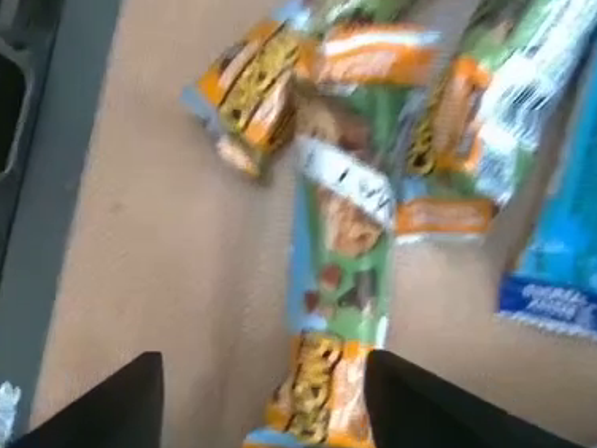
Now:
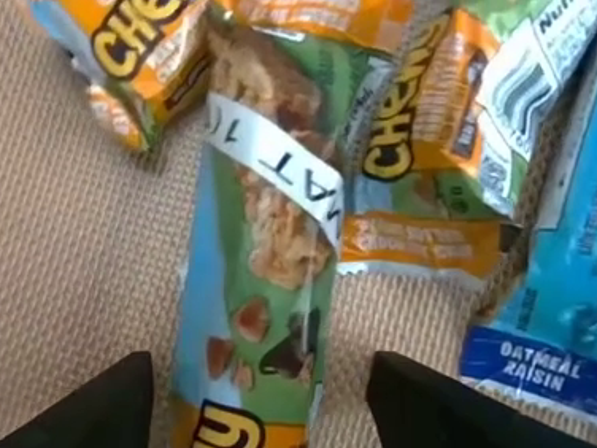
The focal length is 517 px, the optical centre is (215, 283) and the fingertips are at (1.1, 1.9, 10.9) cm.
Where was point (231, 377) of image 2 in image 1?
[319, 313]
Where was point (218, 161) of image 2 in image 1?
[303, 179]
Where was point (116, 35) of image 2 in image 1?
[233, 105]
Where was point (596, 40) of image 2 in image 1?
[588, 52]
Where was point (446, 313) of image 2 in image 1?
[485, 265]
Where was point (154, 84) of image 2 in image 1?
[260, 131]
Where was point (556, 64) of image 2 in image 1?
[548, 77]
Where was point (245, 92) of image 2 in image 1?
[317, 132]
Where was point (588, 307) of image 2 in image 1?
[582, 252]
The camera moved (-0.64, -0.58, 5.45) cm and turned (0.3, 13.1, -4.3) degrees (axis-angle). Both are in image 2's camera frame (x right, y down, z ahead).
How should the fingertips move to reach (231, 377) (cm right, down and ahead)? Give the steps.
Same point in image 1: (319, 313)
Lens distortion: small
With the camera's turn undone = (319, 313) rotated by (-0.3, -13.1, 4.3) degrees = (197, 318)
Shift in y = 318 - 377 = -59 px
Pixels from centre = 318 - 283 = 35 px
Depth = (focal length * move down - pixels from centre * move ahead) / shift = (517 * (-0.58) - 35 * 5.45) / (-59) = (-299.86 - 190.75) / (-59) = -490.61 / (-59) = 8.3 cm
Right of the camera = (x - centre x) * depth / focal length = (231 - 215) * 8.3 / 517 = 0.3 cm
Down from the camera = (y - centre y) * depth / focal length = (377 - 283) * 8.3 / 517 = 1.5 cm
From the fingertips = (right, down, depth) - fingertips = (0.3, 1.5, 8.3) - (1.1, 1.9, 10.9) = (-0.8, -0.4, -2.6) cm
Between the fingers? maybe
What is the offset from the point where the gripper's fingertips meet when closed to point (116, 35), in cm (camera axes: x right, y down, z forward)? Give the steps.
Same point in image 1: (233, 105)
Lens distortion: small
With the camera's turn undone = (233, 105) rotated by (-0.3, -13.1, 4.3) degrees = (127, 103)
Shift in y = 103 - 35 = 68 px
Pixels from centre = 103 - 283 = -180 px
Depth = (focal length * move down - pixels from centre * move ahead) / shift = (517 * (-0.58) - (-180) * 5.45) / 68 = (-299.86 - (-981)) / 68 = 681.14 / 68 = 10.0 cm
Right of the camera = (x - centre x) * depth / focal length = (116 - 215) * 10.0 / 517 = -1.9 cm
Down from the camera = (y - centre y) * depth / focal length = (35 - 283) * 10.0 / 517 = -4.8 cm
From the fingertips = (right, down, depth) - fingertips = (-1.9, -4.8, 10.0) - (1.1, 1.9, 10.9) = (-3.0, -6.7, -0.9) cm
Between the fingers? no
